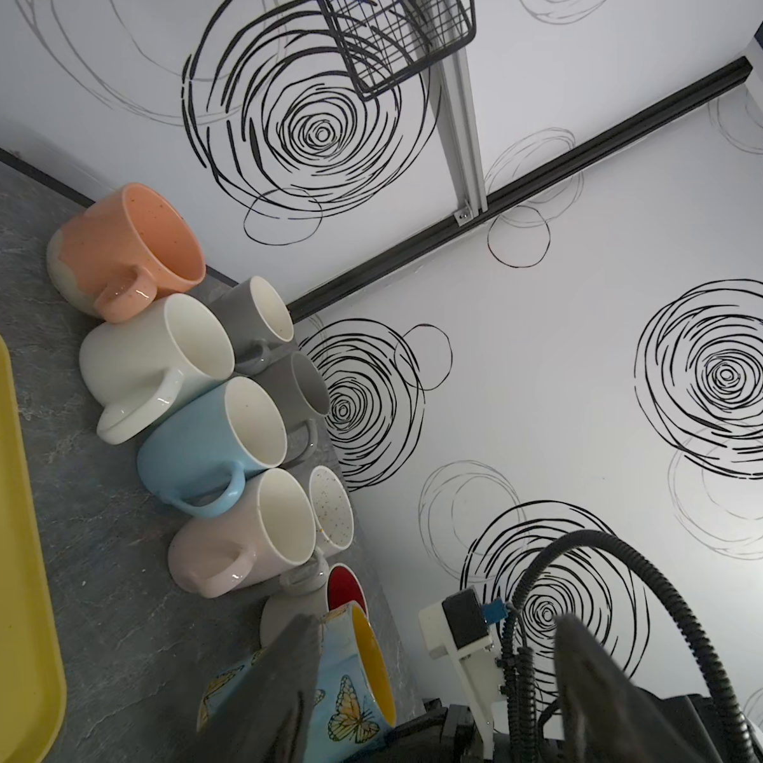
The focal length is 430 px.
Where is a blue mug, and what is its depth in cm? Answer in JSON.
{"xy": [222, 440], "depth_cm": 34.0}
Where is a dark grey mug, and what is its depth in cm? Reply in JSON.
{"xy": [252, 311], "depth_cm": 47.4}
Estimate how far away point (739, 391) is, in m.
0.71
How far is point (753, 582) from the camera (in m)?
0.68
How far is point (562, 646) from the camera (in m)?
0.09
